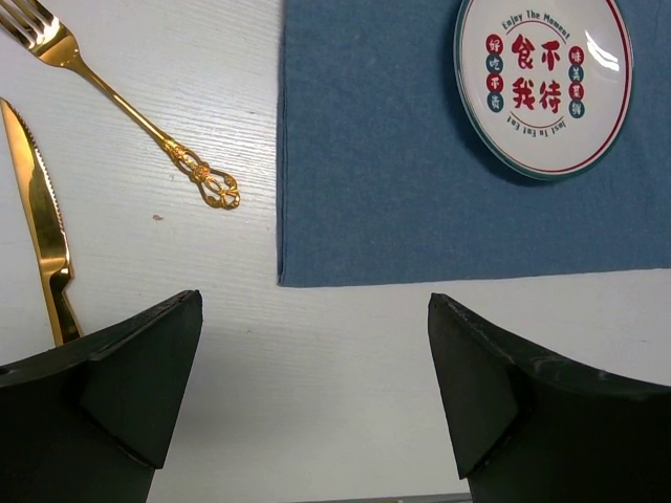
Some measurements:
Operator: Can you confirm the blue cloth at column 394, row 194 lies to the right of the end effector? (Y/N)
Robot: Y
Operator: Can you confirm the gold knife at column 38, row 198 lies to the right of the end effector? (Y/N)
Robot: N
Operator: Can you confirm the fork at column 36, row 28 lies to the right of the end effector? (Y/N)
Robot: N
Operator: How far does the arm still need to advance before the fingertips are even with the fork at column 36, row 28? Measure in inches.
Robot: About 7.4 inches along the axis.
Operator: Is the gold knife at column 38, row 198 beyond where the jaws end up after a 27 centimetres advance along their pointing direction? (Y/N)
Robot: N
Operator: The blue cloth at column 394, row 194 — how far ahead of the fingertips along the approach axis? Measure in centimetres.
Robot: Close to 17.2 centimetres.
